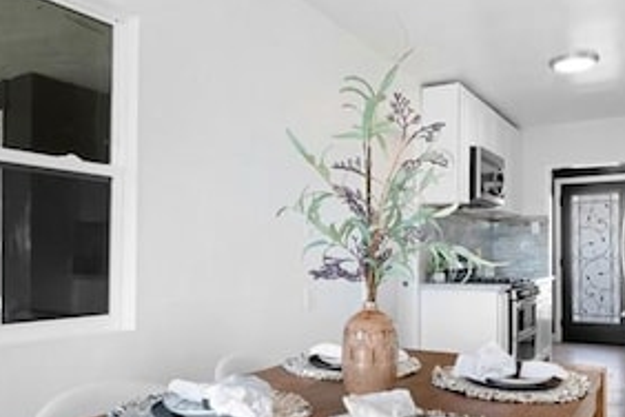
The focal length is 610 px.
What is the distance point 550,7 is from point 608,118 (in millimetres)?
2853

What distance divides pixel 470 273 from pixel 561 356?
1.79 m

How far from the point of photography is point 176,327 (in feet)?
7.91

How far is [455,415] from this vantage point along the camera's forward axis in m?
1.35

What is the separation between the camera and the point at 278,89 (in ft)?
10.2

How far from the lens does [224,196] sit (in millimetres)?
2689

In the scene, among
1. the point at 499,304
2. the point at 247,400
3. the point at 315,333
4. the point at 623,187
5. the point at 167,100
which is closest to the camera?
the point at 247,400

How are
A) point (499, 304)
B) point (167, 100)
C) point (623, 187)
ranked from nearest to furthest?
point (167, 100) → point (499, 304) → point (623, 187)

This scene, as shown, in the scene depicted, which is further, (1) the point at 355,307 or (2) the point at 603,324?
(2) the point at 603,324

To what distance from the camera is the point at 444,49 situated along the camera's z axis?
391 centimetres

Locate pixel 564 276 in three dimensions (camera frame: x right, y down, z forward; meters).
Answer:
(2.80, 0.76, 6.59)

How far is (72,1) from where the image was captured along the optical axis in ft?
7.09

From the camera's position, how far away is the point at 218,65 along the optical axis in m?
2.70

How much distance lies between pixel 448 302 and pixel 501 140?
5.63 feet

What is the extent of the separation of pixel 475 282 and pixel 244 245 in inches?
95.8

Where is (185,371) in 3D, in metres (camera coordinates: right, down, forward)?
(-0.51, 0.66, 2.44)

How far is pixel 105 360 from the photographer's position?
2.13 m

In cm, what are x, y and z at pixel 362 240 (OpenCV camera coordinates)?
(12, 8, 144)

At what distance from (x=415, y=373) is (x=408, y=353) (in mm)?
306

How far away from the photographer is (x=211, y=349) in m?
2.58

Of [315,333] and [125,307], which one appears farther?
[315,333]

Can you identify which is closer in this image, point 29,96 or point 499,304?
point 29,96

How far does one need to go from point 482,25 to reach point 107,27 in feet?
6.97
